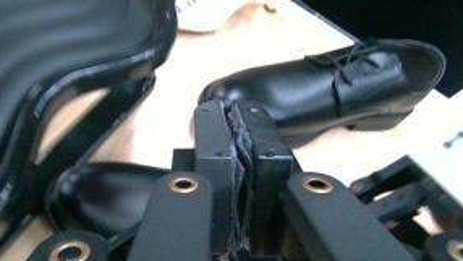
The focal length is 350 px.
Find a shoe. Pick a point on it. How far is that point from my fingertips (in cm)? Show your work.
Where the fingertips would meet: at (224, 131), depth ≈ 11.2 cm
Shoe: at (355, 88), depth ≈ 35.0 cm
Forward = object depth − fingertip depth = 35.0 − 11.2 = 23.8 cm
Right of the fingertips ≈ 15.2 cm
Down from the fingertips ≈ -3.8 cm
Distance = √(forward² + right² + down²) = √(23.8² + 15.2² + (-3.8)²) = 28.5 cm
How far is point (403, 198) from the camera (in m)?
0.210
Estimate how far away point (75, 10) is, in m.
0.247
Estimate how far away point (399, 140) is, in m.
0.439
